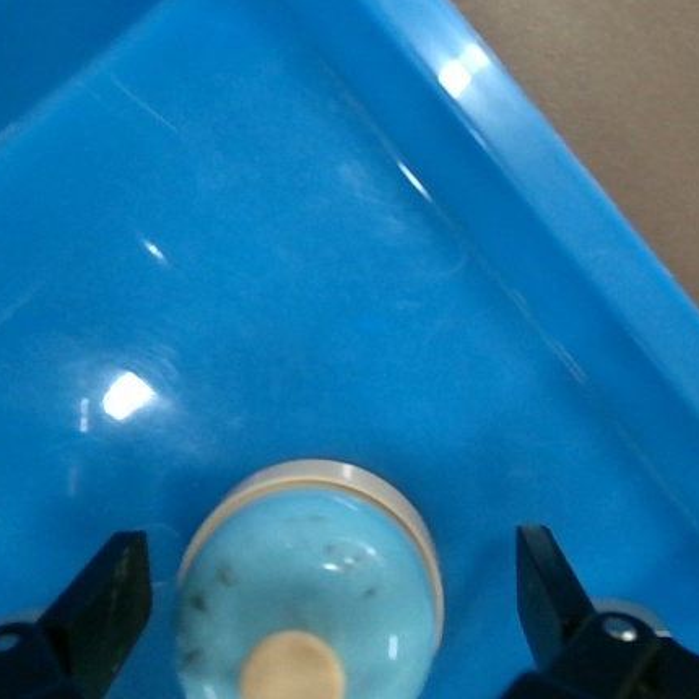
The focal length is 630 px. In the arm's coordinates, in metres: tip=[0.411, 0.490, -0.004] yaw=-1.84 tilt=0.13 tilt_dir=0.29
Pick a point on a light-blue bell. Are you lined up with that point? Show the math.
Light-blue bell: at (314, 586)
Where the gripper would land: (332, 540)
Error right in the picture ≈ 0.002 m
Error up in the picture ≈ 0.006 m, after correcting for the viewing angle (in raw pixels, the point is below the landing spot)
Picture right, in the arm's axes = (cos(yaw), sin(yaw)) = (cos(-1.84), sin(-1.84)) = (-0.266, -0.964)
Picture up, in the arm's axes = (-sin(yaw), cos(yaw)) = (0.964, -0.266)
Move = error right × picture right + error up × picture up = 0.002 × (-0.266, -0.964) + 0.006 × (0.964, -0.266) = (0.005, -0.004) m
New position = tip + move = (0.411, 0.490) + (0.005, -0.004) = (0.416, 0.486) m
Length of the move = √(0.005² + (-0.004)²) = 0.006 m
Lined up (within 0.02 m)? 0.006 < 0.02, so yes
